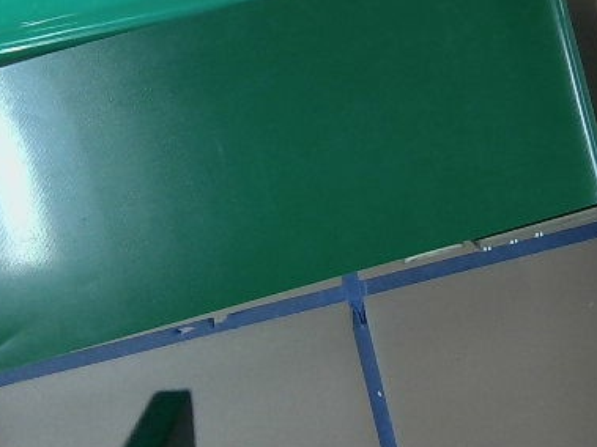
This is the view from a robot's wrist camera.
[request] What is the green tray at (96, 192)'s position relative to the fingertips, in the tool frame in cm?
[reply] 14.5 cm left, 0.7 cm up, 21.3 cm forward
